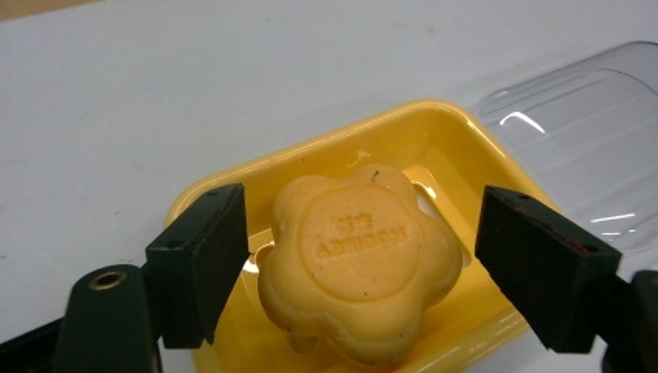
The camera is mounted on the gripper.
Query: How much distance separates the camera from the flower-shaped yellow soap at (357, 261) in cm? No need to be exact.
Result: Roughly 10 cm.
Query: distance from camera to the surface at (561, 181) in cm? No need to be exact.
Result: Roughly 17 cm.
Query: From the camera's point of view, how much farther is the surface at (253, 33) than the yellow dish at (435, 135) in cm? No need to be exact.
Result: Roughly 7 cm.
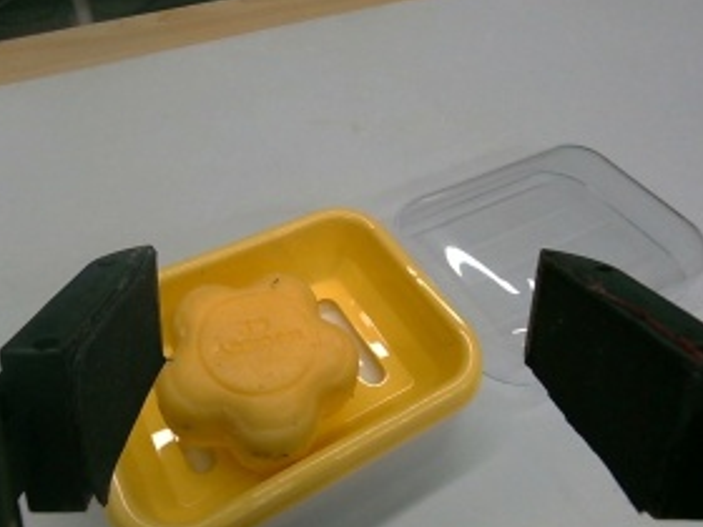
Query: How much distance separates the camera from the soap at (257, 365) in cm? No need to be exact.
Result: Roughly 16 cm.
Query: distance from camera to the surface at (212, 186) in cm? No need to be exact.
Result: Roughly 27 cm.
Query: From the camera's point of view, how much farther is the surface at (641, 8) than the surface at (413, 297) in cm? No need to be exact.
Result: Roughly 26 cm.
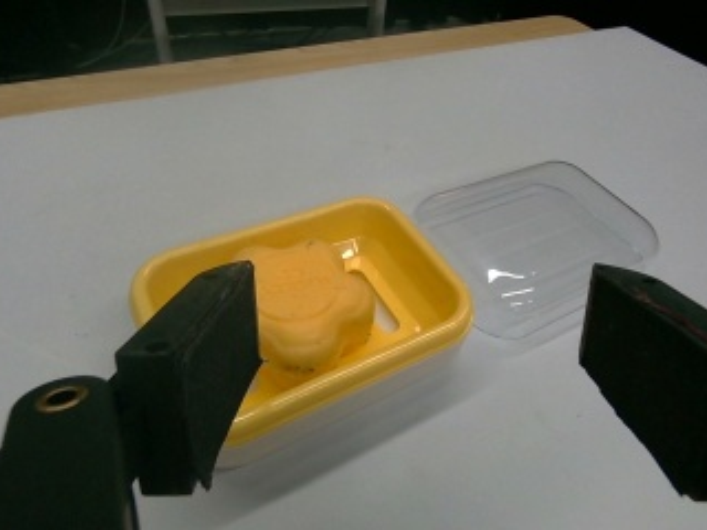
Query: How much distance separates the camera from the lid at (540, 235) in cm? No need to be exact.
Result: Roughly 29 cm.
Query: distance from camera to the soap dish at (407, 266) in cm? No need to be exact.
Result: Roughly 23 cm.
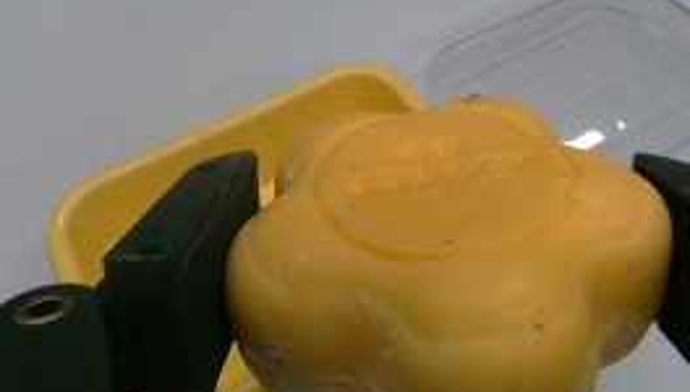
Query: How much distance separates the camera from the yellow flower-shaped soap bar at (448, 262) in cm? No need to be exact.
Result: Roughly 6 cm.
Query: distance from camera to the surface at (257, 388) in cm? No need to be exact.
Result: Roughly 15 cm.
